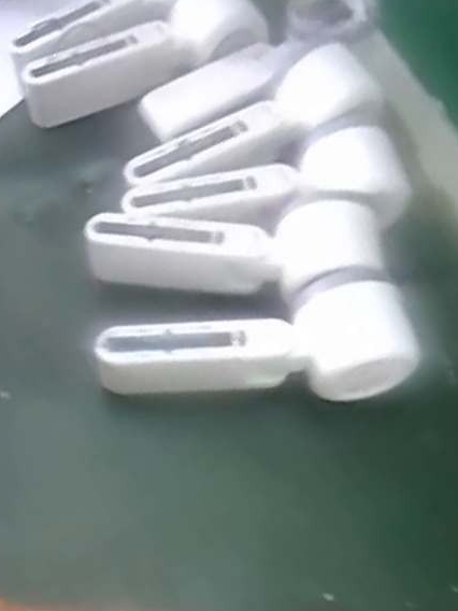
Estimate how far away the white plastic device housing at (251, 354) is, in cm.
41.0
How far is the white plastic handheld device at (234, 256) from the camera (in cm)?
43.4
